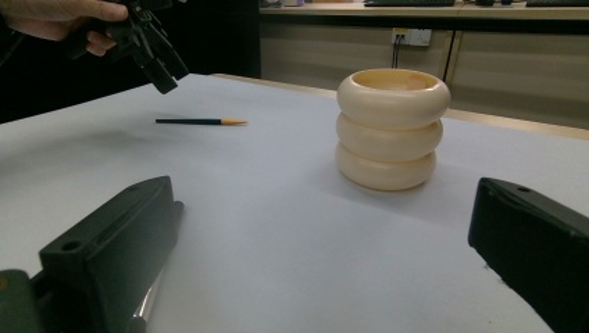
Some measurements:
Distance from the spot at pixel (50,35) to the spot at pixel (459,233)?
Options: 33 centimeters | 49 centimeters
49 centimeters

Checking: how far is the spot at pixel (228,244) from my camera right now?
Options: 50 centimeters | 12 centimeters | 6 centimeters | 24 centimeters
24 centimeters

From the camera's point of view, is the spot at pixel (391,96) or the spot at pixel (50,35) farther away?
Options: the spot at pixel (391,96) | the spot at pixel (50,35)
the spot at pixel (50,35)

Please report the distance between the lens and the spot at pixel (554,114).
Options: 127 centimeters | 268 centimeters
127 centimeters

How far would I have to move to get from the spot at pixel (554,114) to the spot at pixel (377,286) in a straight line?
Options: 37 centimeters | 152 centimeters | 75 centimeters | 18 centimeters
152 centimeters

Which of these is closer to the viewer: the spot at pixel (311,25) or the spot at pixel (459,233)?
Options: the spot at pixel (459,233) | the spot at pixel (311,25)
the spot at pixel (459,233)

